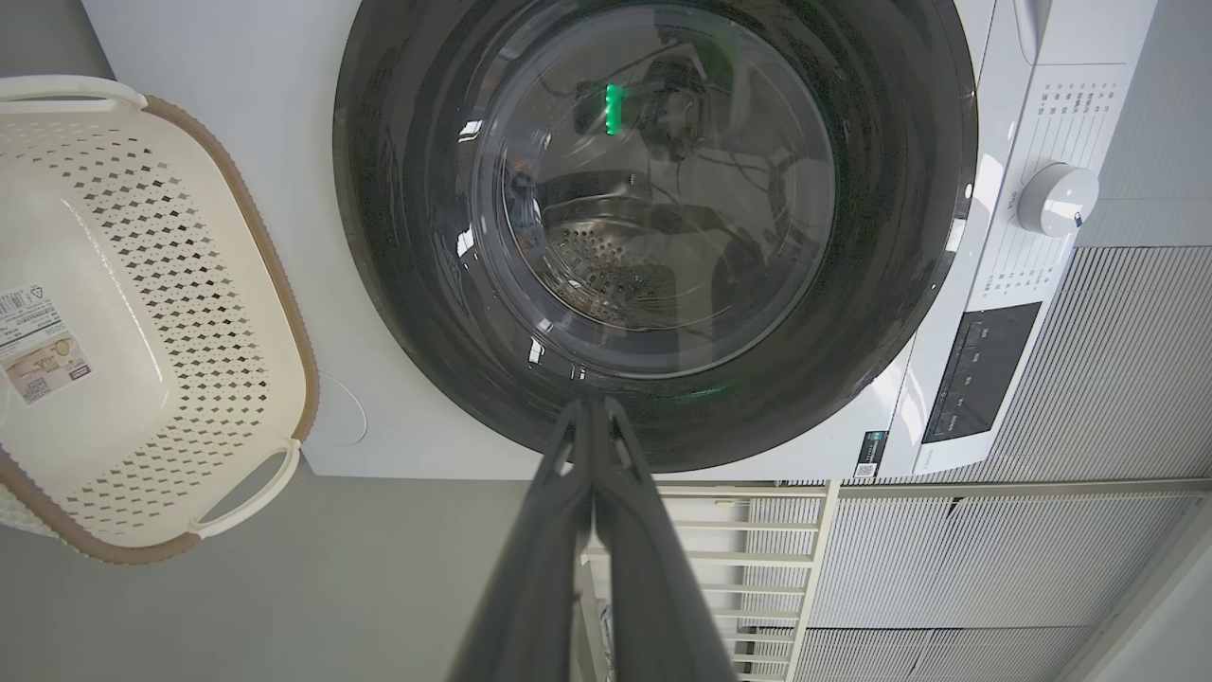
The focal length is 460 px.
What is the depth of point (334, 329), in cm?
44.9
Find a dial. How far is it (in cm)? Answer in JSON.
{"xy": [1058, 200], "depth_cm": 29.8}
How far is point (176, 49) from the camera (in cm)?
33.6
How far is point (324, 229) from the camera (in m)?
0.398
